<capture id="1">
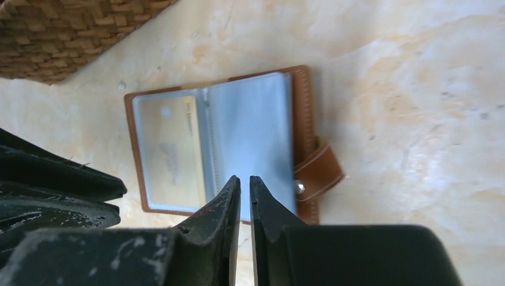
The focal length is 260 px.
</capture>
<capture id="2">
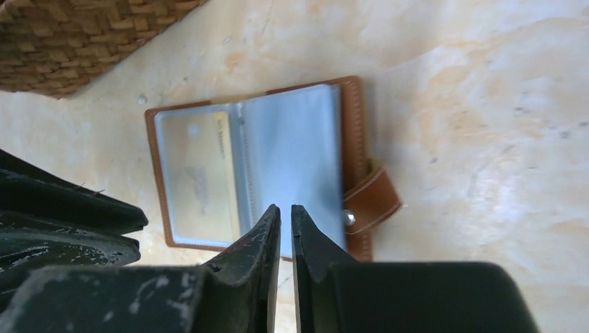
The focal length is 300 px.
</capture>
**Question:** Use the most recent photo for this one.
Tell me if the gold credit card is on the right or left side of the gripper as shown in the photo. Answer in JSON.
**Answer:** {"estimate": "left"}

